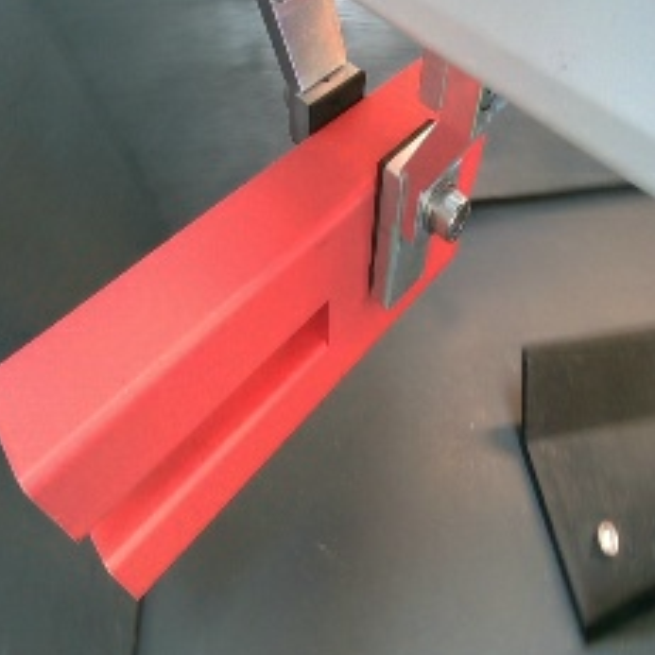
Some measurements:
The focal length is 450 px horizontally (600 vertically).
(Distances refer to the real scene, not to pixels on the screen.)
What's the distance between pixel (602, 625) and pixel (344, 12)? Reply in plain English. It comes to 31.2 cm.
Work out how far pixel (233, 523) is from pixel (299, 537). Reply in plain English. Just about 3.5 cm.
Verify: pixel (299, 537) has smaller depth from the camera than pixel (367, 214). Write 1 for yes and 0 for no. 0
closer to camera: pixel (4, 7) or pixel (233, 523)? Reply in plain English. Pretty sure it's pixel (233, 523).
